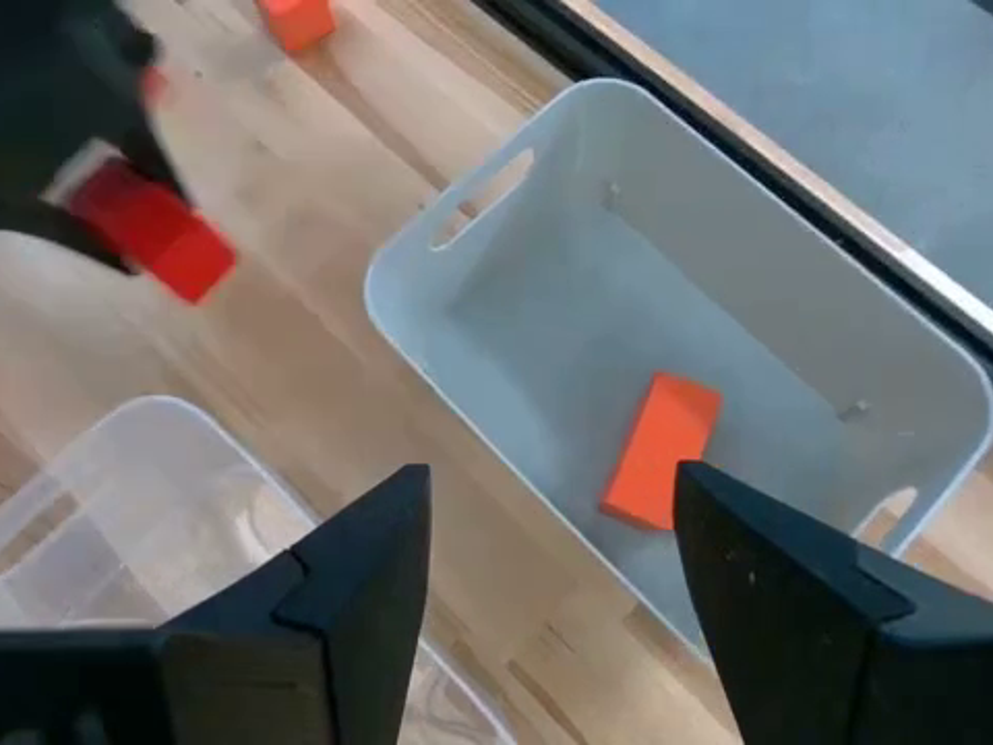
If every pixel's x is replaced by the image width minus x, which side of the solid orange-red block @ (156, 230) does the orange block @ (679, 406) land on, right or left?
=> Left.
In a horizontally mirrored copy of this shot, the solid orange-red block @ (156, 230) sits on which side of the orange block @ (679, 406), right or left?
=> Right.
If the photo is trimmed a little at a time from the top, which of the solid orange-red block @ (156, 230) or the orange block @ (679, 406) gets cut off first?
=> The solid orange-red block.
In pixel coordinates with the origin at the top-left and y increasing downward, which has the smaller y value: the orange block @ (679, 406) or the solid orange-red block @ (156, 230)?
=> The solid orange-red block.
